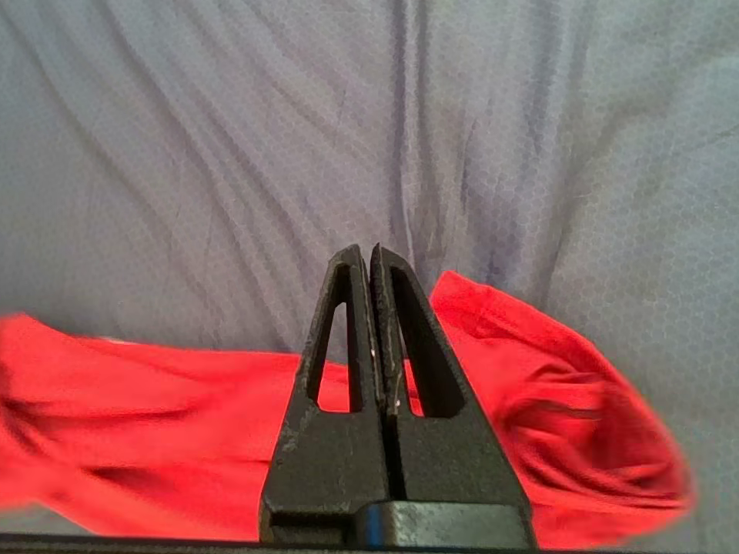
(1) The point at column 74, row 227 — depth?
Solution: I'd say 405 mm.
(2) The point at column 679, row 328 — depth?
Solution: I'd say 338 mm.
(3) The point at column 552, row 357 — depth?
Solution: I'd say 329 mm.
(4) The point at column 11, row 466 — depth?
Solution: I'd say 328 mm.
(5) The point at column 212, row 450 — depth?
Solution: I'd say 329 mm.
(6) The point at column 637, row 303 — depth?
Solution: I'd say 347 mm.
